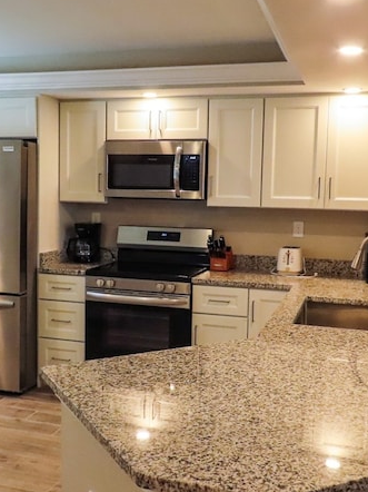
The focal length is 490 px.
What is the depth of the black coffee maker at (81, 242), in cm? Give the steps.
Endpoints: (83, 222), (83, 263)
True size ≈ 31.8 cm
Apparent size = 263 − 222 = 41 px
Distance = focal length × true size ÷ apparent size = 490 × 31.8 ÷ 41 = 380.0 cm
